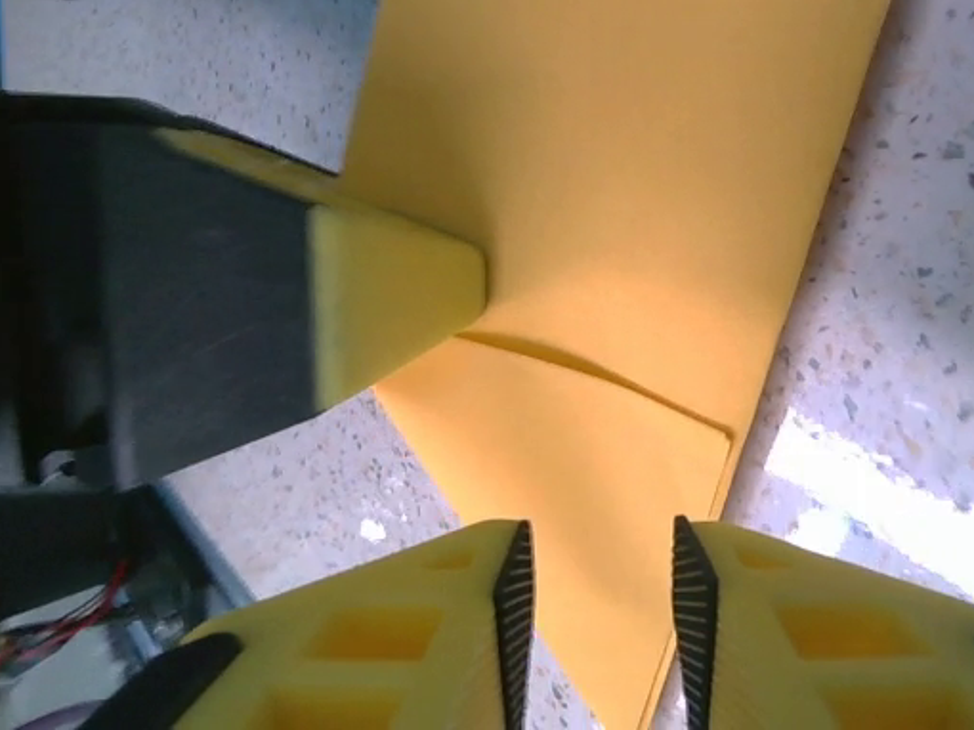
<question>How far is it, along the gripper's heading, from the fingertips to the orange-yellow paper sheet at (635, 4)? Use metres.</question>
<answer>about 0.080 metres</answer>
